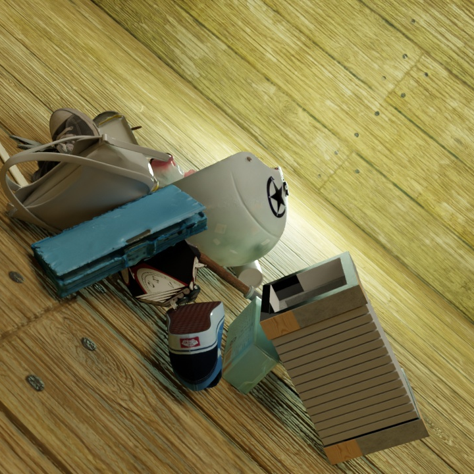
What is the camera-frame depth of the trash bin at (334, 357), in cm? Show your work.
Edge pixels: (297, 271), (379, 451)
Physical size parallel to the image plane: about 29.5 cm
Apparent size = sqrt((379 - 297)^2 + (451 - 271)^2) = 198 px
Focal length: about 600 px
Distance from the camera = focal length * physical size / apparent size = 600 * 29.5 / 198 = 89.4 cm
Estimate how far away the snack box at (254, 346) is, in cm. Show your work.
Edge pixels: (251, 301), (251, 389)
Physical size parallel to the image plane: about 13.8 cm
Apparent size = 389 - 301 = 88 px
Distance from the camera = focal length * physical size / apparent size = 600 * 13.8 / 88 = 94.1 cm
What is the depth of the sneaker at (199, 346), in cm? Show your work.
Edge pixels: (195, 303), (195, 390)
Physical size parallel to the image plane: about 12.4 cm
Apparent size = 390 - 303 = 87 px
Distance from the camera = focal length * physical size / apparent size = 600 * 12.4 / 87 = 85.5 cm
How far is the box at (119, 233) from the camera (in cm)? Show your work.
Edge pixels: (44, 272), (198, 201)
Physical size parallel to the image plane: about 22.8 cm
Apparent size = sqrt((198 - 44)^2 + (272 - 201)^2) = 170 px
Distance from the camera = focal length * physical size / apparent size = 600 * 22.8 / 170 = 80.5 cm
